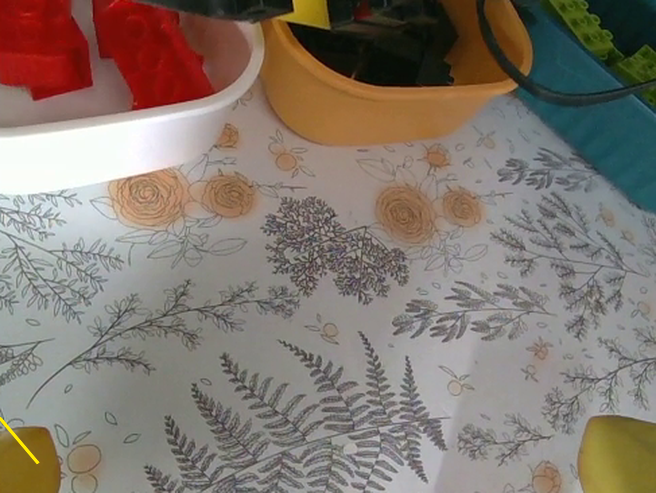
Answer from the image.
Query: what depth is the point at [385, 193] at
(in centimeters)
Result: 32.0 centimeters
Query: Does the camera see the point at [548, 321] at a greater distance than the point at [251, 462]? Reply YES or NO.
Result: YES
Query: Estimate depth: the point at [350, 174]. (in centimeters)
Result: 31.8 centimeters
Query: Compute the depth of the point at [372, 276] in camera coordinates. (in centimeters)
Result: 29.1 centimeters
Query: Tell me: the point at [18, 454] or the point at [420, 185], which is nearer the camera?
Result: the point at [18, 454]
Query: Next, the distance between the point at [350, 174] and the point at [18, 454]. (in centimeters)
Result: 25.7 centimeters
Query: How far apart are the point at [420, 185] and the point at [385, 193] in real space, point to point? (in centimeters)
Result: 2.7 centimeters
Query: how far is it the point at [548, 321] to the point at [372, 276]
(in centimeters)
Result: 11.5 centimeters
